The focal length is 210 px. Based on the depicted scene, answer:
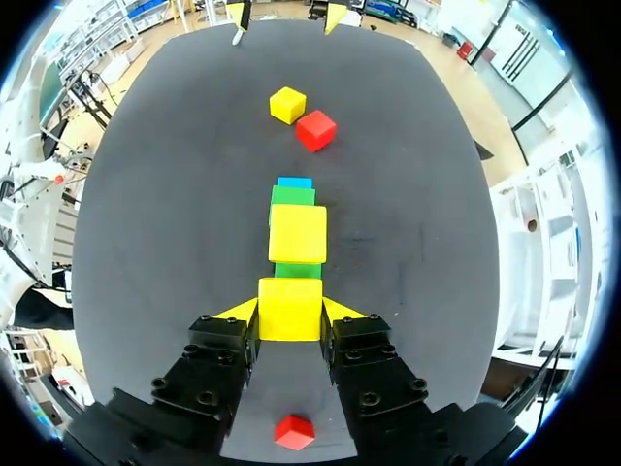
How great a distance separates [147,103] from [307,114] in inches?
10.84

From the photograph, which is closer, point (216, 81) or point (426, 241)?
point (426, 241)

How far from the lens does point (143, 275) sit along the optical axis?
17.6 centimetres

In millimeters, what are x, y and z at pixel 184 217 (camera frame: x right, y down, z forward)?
(-118, -9, 193)

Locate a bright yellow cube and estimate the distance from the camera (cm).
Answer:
[290, 295], 10.4 cm

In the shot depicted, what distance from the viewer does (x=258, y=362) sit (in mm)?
165

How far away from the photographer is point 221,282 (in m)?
0.18

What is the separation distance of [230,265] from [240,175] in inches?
3.67

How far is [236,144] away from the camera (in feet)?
0.70

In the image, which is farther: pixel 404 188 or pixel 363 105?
pixel 363 105

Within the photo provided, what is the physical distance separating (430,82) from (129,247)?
0.58m

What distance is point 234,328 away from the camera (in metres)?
0.07

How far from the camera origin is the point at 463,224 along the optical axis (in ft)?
0.68

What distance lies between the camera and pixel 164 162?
207 millimetres

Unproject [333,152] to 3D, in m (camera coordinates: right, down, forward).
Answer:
(0.040, -0.082, 0.217)

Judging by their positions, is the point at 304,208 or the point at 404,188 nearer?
the point at 304,208

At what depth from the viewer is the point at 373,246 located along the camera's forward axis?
19.5cm

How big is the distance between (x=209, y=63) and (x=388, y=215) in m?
0.38
